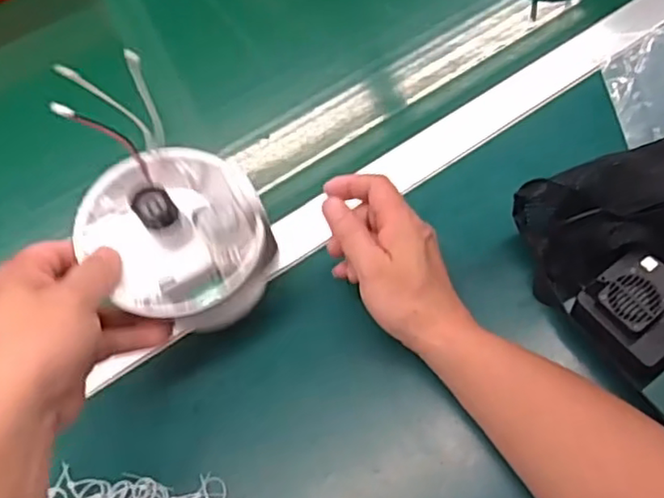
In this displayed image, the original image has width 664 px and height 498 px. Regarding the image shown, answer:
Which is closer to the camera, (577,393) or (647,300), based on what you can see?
(577,393)

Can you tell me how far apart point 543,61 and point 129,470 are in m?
0.486

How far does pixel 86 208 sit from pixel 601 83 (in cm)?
42.6

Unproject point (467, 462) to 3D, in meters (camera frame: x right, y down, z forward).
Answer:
(0.096, 0.152, 0.430)

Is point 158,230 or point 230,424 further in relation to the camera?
point 230,424

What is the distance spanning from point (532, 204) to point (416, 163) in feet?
0.423

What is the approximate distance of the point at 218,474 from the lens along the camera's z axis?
460 millimetres

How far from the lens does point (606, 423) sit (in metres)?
0.355

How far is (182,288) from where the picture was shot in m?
0.447

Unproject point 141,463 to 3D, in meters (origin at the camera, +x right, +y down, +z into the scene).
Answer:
(-0.133, 0.156, 0.475)

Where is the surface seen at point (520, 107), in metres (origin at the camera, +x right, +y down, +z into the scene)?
(0.168, -0.124, 0.563)

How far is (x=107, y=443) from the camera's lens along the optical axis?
48.8 centimetres

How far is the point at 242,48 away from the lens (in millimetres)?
688

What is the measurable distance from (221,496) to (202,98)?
39.0 cm

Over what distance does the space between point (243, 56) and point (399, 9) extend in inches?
6.32

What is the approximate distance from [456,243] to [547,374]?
0.562 ft

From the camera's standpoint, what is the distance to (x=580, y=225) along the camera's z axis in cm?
45.3

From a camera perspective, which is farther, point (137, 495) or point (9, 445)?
point (137, 495)

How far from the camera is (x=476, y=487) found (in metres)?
0.421

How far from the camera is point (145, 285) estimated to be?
0.449m

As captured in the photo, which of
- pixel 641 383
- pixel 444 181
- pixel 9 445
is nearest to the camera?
pixel 9 445

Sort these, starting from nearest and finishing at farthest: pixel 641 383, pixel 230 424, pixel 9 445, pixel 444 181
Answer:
pixel 9 445, pixel 641 383, pixel 230 424, pixel 444 181

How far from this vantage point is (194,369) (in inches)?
20.56
